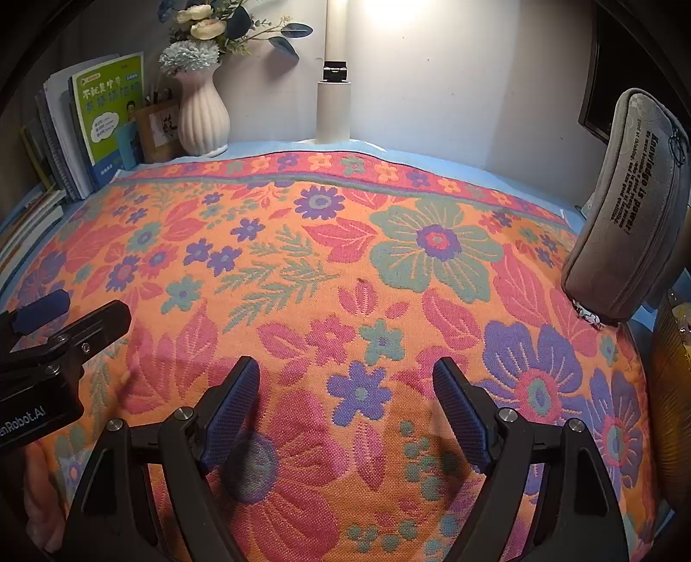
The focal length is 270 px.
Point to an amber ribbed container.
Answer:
(669, 389)

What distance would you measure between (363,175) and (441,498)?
11.06 inches

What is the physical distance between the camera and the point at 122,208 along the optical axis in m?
0.24

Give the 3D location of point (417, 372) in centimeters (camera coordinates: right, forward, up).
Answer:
(4.0, 13.4, -4.5)

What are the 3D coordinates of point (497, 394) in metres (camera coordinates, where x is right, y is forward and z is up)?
(0.085, 0.120, -0.059)

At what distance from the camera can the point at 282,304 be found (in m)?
0.16

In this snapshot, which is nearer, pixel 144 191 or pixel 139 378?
pixel 139 378

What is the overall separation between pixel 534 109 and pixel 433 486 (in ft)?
1.64

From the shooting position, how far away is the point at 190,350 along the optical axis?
133mm

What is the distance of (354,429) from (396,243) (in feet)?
0.47

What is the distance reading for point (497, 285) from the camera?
0.18 metres

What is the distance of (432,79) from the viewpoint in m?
0.29

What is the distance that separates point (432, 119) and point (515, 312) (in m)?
0.34

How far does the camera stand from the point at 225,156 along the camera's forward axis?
1.208ft

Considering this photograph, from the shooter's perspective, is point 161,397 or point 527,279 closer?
point 161,397

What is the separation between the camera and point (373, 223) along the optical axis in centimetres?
22.3

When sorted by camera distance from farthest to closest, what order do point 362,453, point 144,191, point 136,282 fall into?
1. point 144,191
2. point 136,282
3. point 362,453

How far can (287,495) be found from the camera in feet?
0.29

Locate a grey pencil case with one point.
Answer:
(630, 207)
